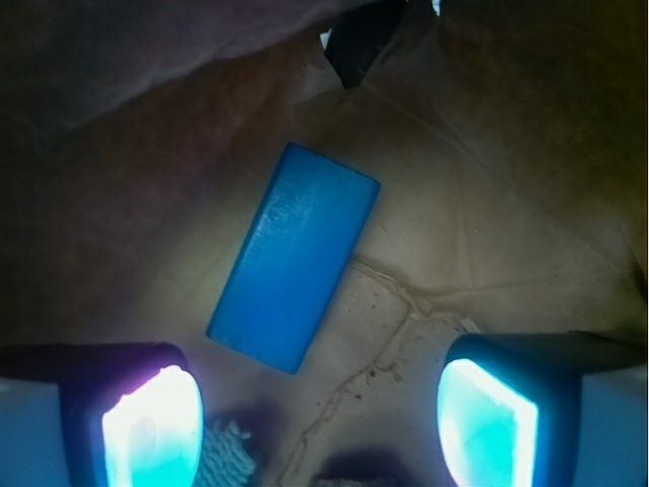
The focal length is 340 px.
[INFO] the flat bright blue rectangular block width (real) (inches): 1.1
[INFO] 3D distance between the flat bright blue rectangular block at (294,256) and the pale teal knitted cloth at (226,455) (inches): 2.7
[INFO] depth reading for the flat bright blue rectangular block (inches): 3.7
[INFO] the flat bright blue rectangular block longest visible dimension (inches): 2.4
